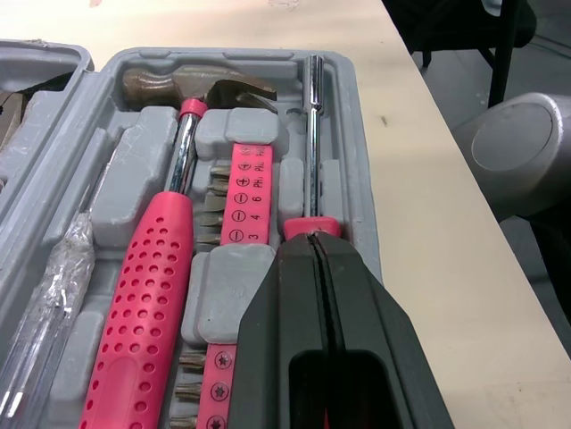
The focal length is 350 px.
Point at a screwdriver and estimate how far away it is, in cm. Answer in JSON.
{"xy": [131, 366], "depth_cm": 9.4}
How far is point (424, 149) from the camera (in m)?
0.164
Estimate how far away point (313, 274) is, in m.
0.072
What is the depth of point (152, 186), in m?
0.132
